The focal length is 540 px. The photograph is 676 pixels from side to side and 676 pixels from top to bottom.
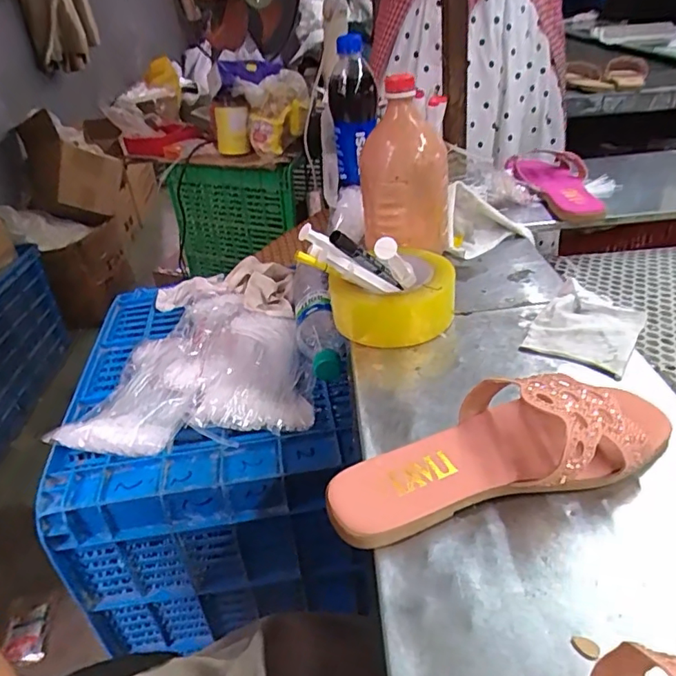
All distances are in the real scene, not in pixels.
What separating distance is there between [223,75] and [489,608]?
142.9 centimetres

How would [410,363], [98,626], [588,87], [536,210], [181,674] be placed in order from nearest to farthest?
[181,674] → [410,363] → [98,626] → [536,210] → [588,87]

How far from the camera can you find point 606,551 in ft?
1.05

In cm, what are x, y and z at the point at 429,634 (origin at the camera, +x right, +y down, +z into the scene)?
(4.9, 15.8, 28.8)

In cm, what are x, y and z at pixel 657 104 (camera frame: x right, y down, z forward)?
(70.5, -51.5, 119.4)

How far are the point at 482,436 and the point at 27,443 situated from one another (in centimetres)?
164.8

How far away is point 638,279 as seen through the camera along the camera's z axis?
0.64 metres

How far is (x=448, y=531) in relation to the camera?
1.115ft

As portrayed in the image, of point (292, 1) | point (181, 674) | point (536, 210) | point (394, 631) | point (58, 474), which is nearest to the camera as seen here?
point (394, 631)

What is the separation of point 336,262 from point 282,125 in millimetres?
1068

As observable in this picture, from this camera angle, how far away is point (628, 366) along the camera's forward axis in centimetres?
44.2

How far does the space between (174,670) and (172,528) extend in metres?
0.16

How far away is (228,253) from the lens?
5.327 ft

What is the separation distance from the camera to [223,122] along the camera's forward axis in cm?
142.2

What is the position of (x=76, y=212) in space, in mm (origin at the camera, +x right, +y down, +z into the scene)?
(-1006, -485, 2087)

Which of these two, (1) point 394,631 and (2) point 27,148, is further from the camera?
(2) point 27,148

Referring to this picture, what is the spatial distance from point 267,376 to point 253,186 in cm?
95.4

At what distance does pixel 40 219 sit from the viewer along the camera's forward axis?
195.4 cm

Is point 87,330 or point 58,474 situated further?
point 87,330

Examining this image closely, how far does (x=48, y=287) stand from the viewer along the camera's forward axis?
193.9 cm

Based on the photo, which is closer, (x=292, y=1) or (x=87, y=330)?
(x=292, y=1)

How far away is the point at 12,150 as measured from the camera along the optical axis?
2175mm

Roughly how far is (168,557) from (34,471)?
1.24 meters
